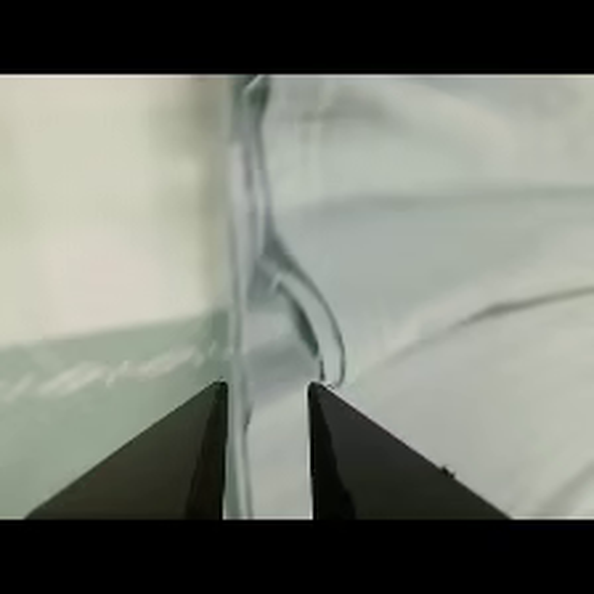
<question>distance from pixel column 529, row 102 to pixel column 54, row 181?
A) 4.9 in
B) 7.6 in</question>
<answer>B</answer>
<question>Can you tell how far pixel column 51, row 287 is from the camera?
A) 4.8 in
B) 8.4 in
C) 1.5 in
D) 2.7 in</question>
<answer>B</answer>
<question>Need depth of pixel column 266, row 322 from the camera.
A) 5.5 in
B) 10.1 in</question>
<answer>B</answer>
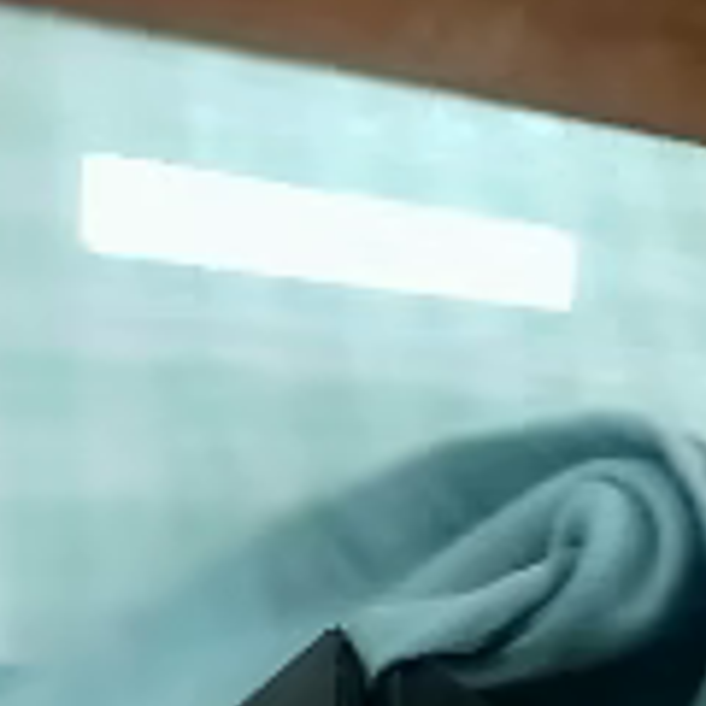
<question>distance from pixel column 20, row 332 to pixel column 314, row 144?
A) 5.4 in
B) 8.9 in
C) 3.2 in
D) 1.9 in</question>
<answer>B</answer>
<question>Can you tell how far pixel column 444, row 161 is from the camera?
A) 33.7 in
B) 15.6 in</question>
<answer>A</answer>
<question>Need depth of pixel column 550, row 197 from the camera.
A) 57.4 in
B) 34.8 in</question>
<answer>B</answer>
